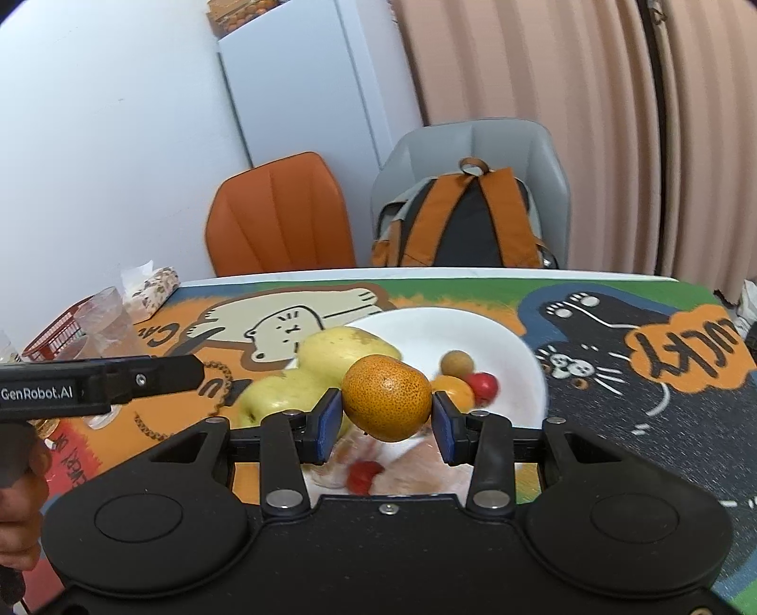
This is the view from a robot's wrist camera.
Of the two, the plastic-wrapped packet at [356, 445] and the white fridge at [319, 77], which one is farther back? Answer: The more distant is the white fridge.
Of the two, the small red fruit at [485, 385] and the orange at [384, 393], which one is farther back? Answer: The more distant is the small red fruit.
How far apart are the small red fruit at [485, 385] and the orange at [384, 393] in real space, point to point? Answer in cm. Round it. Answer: My estimate is 13cm.
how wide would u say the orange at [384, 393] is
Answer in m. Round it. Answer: roughly 0.04m
